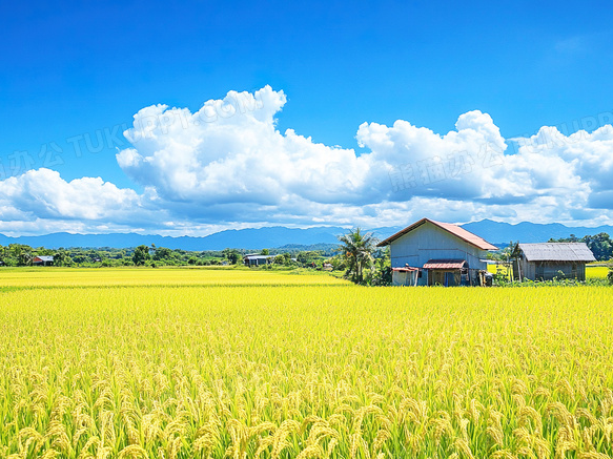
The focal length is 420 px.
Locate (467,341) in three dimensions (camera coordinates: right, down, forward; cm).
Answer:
(275, 193, 718)

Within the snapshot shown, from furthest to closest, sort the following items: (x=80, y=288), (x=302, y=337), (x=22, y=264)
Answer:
(x=22, y=264) > (x=80, y=288) > (x=302, y=337)

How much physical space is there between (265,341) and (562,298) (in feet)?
42.3

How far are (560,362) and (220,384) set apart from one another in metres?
4.48

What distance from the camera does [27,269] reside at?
58573mm

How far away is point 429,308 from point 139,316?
8421 mm

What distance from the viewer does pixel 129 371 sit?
558 cm

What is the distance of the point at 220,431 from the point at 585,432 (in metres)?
2.70

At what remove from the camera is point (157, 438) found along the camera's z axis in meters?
3.54

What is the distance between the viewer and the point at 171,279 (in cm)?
3515

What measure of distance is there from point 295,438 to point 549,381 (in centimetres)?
344

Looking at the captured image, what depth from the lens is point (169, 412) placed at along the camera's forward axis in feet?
14.2

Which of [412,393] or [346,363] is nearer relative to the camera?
[412,393]

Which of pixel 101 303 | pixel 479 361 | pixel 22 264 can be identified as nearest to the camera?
pixel 479 361

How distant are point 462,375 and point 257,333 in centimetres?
459

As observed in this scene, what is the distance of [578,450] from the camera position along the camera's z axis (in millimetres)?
2857

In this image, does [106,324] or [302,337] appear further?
[106,324]

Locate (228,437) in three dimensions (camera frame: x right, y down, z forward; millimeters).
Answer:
(-636, 1710, 3482)

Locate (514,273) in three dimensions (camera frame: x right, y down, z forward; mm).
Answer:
(20022, 4287, 40387)

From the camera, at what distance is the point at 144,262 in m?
77.2

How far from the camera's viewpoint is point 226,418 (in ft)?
12.3

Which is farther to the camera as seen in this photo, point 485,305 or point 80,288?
point 80,288

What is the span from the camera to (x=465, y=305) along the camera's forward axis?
1330 cm
